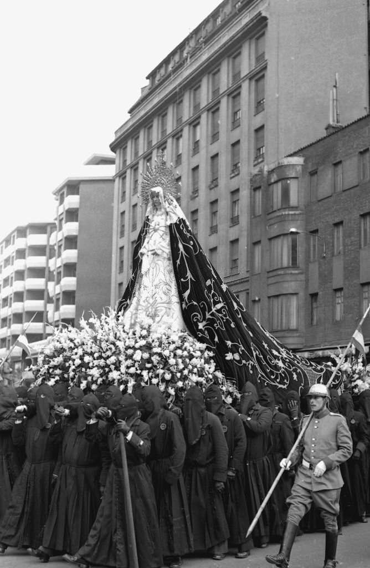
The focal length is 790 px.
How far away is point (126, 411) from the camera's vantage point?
834 cm

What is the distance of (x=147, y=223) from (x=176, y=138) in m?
34.0

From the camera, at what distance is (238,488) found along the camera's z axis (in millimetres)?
10070

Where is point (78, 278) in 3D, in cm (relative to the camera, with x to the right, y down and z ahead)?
(-919, -50, 6831)

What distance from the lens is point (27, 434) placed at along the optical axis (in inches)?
392

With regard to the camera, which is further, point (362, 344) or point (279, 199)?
point (279, 199)

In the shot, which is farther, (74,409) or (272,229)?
(272,229)

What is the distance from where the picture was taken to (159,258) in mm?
14883

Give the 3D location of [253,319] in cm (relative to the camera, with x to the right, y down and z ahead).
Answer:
(131, 68, 1509)

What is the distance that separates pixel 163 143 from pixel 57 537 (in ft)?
140

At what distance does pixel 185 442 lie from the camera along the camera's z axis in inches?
375

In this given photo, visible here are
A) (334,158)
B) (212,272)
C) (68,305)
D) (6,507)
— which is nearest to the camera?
(6,507)

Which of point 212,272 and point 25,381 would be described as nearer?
point 25,381

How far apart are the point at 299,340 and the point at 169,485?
26.7 meters

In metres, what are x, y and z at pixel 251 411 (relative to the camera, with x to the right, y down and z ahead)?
(0.88, 1.71, 10.60)

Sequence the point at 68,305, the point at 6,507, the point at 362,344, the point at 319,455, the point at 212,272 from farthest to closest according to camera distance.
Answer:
the point at 68,305 > the point at 212,272 > the point at 362,344 > the point at 6,507 > the point at 319,455

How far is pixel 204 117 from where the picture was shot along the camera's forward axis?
45.0m

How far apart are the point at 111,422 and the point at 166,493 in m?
1.29

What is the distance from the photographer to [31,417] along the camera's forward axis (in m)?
10.0

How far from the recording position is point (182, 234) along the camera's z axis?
1493 centimetres

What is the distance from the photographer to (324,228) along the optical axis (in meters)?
34.4

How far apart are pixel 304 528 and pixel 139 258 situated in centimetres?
621

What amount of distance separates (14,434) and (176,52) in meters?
43.6
